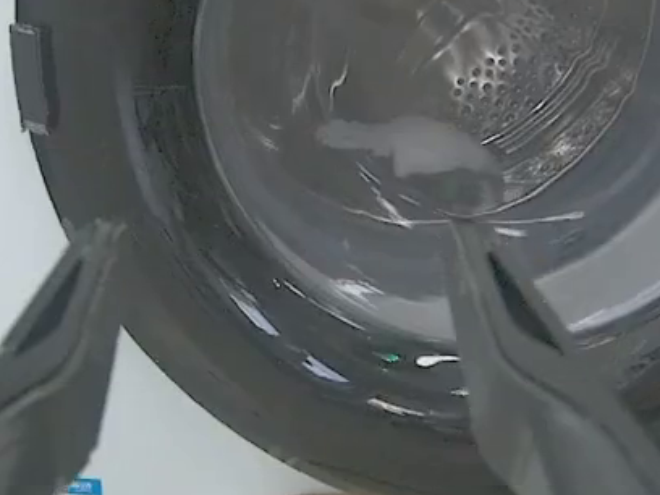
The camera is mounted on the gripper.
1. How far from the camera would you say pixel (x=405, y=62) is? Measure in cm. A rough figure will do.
Around 49 cm.
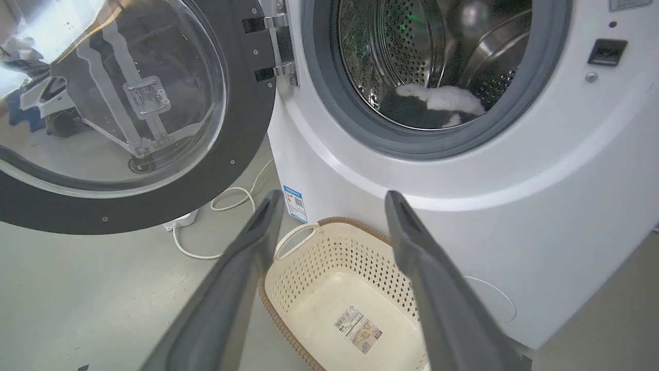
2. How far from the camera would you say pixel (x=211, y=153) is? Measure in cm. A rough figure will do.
Around 43 cm.
